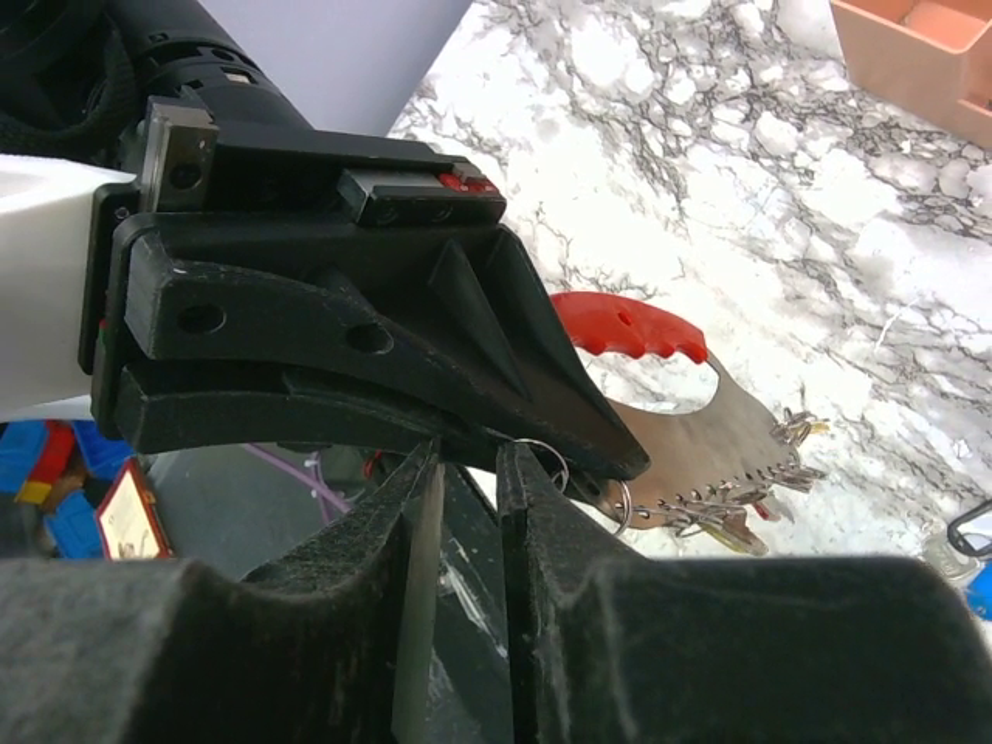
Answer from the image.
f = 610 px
From the camera's view, to sweep the red curved handle at <600, 321> away from the gripper, do you sweep to the right?
Yes.
To approach the red curved handle at <600, 321> from its side facing away from the gripper, should you come in from the left or right, in the camera's view?
Right.
Should a planner that only sees the right half of the picture be able to grasp the peach slotted organizer at <921, 55>?
Yes.
